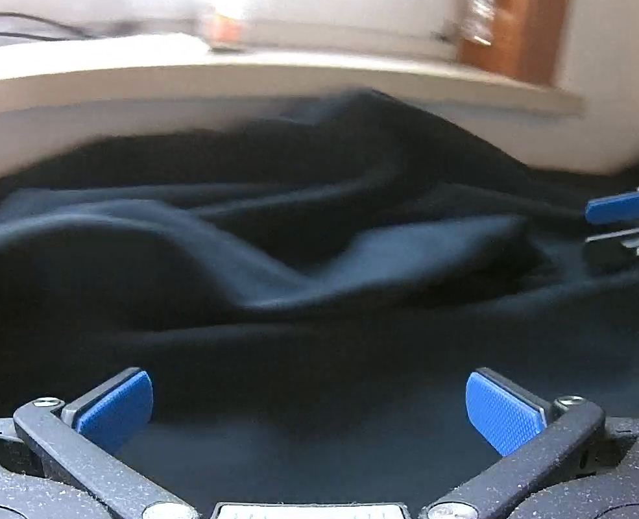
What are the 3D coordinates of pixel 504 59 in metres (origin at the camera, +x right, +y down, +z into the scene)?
(0.202, -0.217, 0.476)

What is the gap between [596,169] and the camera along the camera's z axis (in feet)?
2.077

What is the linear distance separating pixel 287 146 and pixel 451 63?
0.862 feet

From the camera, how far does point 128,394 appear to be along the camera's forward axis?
0.345ft

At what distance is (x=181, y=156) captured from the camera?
310 mm

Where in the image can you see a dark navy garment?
[300,266]

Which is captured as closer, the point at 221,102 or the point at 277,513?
the point at 277,513

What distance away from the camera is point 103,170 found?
297mm

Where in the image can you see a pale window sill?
(202, 84)

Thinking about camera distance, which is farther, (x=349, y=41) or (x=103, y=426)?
(x=349, y=41)

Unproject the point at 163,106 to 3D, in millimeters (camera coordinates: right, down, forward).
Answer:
(-114, -112, 334)

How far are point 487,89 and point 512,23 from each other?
0.102m

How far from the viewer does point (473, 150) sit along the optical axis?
1.324ft

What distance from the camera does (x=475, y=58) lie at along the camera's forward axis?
1.666ft

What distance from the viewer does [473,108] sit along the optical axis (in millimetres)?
485

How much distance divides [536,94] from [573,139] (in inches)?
6.20

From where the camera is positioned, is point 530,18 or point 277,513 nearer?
point 277,513

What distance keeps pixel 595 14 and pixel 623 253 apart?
41.0 cm

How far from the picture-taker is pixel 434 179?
1.221 ft
